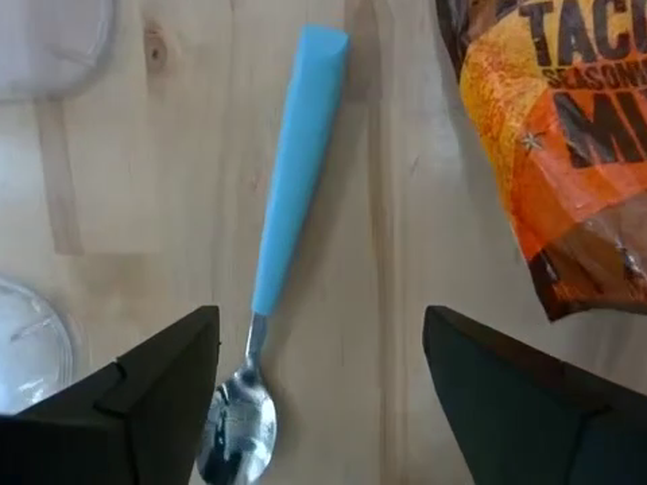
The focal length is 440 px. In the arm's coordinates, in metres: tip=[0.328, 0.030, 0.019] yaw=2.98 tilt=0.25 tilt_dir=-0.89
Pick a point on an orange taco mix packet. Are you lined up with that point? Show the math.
Orange taco mix packet: pixel (591, 148)
Where the gripper would land: (335, 284)
Gap right in the picture: about 0.061 m
Gap up in the picture: about 0.042 m
Picture right, in the arm's axes = (cos(yaw), sin(yaw)) = (cos(2.98), sin(2.98)) = (-0.987, 0.161)
Picture up, in the arm's axes = (-sin(yaw), cos(yaw)) = (-0.161, -0.987)
Move = gap right * picture right + gap up * picture up = 0.061 * (-0.987, 0.161) + 0.042 * (-0.161, -0.987) = (-0.067, -0.032) m
Target = tip + move = (0.328, 0.030) + (-0.067, -0.032) = (0.261, -0.002) m
Distance to move = sqrt((-0.067)^2 + (-0.032)^2) = 0.074 m
Lined up (within 0.02 m)? 0.074 >= 0.02, so no
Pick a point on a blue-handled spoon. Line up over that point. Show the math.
Blue-handled spoon: pixel (287, 229)
Where the gripper would land: (335, 284)
Gap right in the picture: about -0.014 m
Gap up in the picture: about 0.019 m
Picture right, in the arm's axes = (cos(yaw), sin(yaw)) = (cos(2.98), sin(2.98)) = (-0.987, 0.161)
Picture up, in the arm's axes = (-sin(yaw), cos(yaw)) = (-0.161, -0.987)
Move = gap right * picture right + gap up * picture up = -0.014 * (-0.987, 0.161) + 0.019 * (-0.161, -0.987) = (0.011, -0.021) m
Target = tip + move = (0.328, 0.030) + (0.011, -0.021) = (0.339, 0.009) m
Distance to move = sqrt(0.011^2 + (-0.021)^2) = 0.024 m
Lined up before the move (within 0.02 m)? 0.024 >= 0.02, so no
